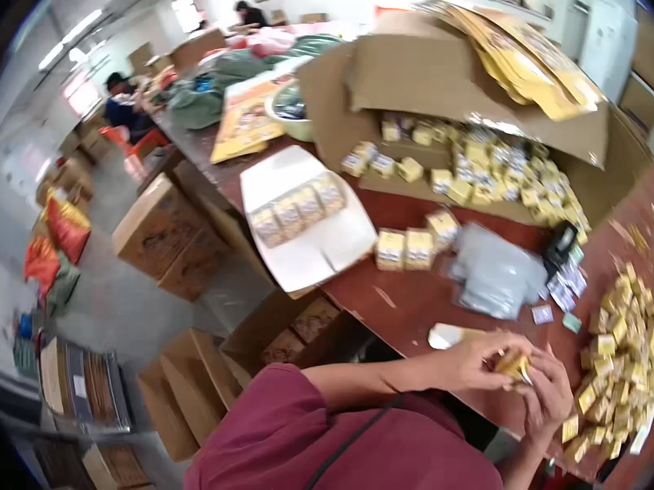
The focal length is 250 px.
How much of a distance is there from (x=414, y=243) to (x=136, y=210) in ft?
3.911

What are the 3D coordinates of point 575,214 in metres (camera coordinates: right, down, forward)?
(0.622, -0.083, 0.391)

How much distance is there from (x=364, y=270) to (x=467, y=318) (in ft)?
0.755

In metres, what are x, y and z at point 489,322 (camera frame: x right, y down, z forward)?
(0.315, 0.151, 0.399)

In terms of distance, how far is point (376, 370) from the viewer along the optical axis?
310 millimetres

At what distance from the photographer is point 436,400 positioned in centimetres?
37.0

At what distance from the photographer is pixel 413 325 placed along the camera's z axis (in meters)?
0.437

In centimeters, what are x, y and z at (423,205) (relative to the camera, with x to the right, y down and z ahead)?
(21.8, -9.1, 53.5)

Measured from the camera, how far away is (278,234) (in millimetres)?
553

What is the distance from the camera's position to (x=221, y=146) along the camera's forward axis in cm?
77.2

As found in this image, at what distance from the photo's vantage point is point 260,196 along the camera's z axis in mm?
561

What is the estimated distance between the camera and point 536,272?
0.366 metres

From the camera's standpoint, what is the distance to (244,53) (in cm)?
86.1

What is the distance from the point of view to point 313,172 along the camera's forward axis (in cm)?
56.0
